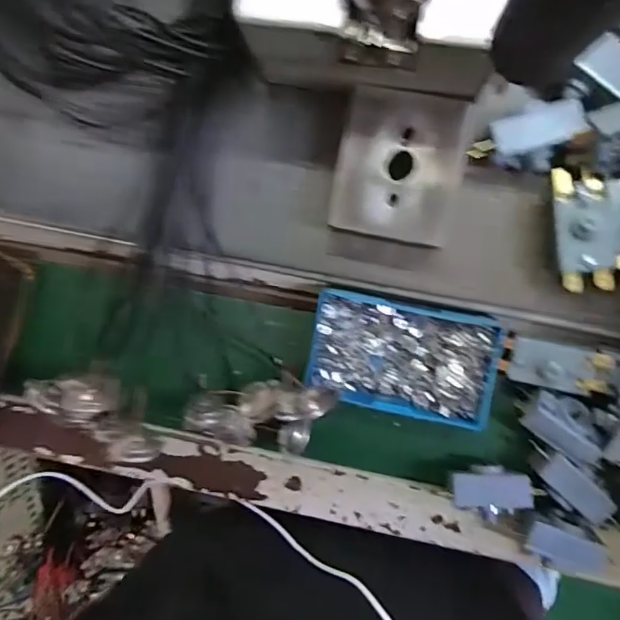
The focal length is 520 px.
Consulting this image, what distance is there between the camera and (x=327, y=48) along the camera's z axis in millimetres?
257

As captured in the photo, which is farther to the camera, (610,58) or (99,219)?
(99,219)

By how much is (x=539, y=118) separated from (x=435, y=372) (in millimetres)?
160

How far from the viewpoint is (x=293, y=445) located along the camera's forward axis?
356mm

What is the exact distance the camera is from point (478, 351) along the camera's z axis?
1.078ft

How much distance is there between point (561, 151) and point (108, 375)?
0.995ft

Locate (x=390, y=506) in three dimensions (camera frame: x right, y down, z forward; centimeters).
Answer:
(5.5, 13.4, 35.5)

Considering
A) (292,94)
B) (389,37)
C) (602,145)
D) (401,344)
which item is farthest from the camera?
(401,344)

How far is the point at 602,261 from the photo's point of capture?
281 mm

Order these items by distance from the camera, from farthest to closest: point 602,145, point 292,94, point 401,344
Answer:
point 401,344, point 292,94, point 602,145

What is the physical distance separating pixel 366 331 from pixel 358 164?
0.110m

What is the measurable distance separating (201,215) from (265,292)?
0.066 m

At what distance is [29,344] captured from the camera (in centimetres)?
36.5

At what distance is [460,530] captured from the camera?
1.155 feet

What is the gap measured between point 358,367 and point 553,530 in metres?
0.156

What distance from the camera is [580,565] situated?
0.324 meters

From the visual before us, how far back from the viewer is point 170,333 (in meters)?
0.343

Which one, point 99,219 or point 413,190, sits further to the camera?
point 99,219

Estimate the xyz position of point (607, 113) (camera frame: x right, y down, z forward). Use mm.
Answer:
(157, -104, 276)

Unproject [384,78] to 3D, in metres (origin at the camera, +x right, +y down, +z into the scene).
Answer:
(0.038, -0.119, 0.267)

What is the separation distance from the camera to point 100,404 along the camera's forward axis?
337mm

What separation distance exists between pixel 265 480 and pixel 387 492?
0.276 feet

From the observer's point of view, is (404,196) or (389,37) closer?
(389,37)
